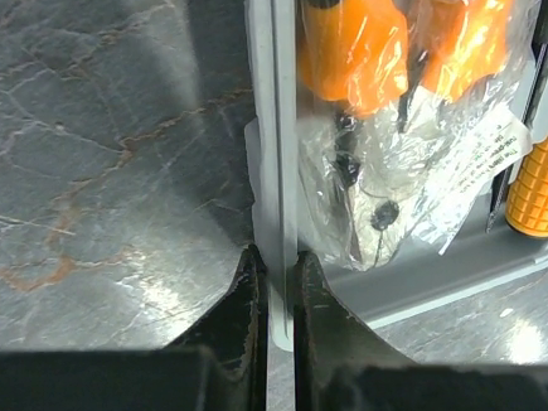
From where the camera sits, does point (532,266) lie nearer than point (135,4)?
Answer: no
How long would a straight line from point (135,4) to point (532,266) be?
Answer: about 6 in
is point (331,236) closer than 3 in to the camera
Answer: no
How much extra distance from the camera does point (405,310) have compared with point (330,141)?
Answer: about 2 in
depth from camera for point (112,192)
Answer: about 5 in
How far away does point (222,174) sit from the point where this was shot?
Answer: about 5 in
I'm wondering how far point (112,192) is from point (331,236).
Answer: about 2 in
